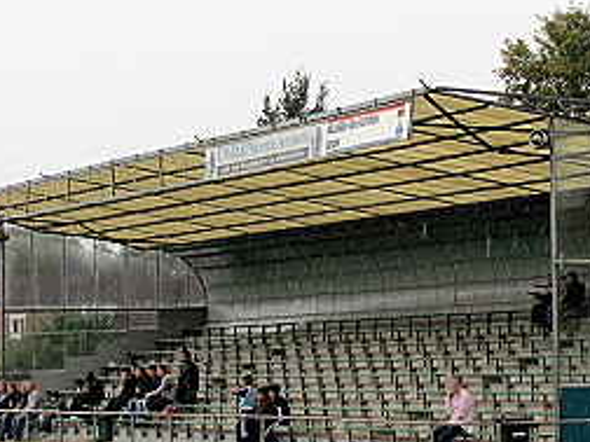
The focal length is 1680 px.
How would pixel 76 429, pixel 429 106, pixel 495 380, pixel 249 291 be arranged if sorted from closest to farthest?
pixel 429 106, pixel 495 380, pixel 76 429, pixel 249 291

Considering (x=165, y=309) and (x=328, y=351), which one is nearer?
(x=328, y=351)

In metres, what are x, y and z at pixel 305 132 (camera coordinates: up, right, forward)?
(1.28, 0.15, 24.17)

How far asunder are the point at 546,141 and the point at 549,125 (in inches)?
56.7

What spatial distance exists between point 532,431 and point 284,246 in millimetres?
15852

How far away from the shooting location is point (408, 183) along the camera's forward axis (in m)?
30.3

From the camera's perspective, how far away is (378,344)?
111ft

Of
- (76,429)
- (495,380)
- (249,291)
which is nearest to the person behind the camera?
(495,380)

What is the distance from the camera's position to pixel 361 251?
123ft

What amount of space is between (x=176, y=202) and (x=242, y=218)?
298 cm

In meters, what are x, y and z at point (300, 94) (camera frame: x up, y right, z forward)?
(4.90, 0.23, 65.09)

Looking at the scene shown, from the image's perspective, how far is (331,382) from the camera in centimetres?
3345

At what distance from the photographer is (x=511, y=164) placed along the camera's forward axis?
90.9 ft

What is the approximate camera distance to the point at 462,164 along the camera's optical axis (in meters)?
27.9

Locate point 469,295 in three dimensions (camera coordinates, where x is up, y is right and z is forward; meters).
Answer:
(-1.55, 3.61, 34.76)

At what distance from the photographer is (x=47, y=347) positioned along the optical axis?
39713 mm

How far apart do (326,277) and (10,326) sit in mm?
7659

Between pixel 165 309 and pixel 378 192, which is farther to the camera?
pixel 165 309

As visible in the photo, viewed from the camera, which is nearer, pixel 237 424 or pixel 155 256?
pixel 237 424

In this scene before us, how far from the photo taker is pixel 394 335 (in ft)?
111

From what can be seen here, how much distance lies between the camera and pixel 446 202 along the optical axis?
32.9 m

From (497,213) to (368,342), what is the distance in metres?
3.82

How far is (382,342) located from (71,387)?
9175 millimetres
